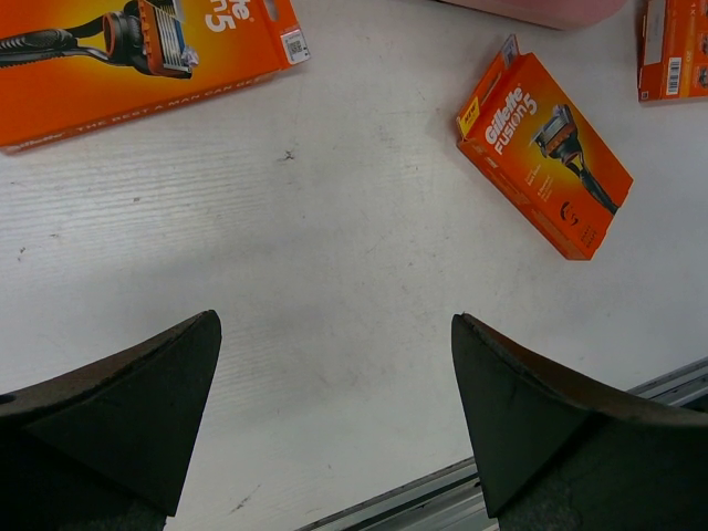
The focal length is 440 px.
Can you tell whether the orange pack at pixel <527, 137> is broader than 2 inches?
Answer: Yes.
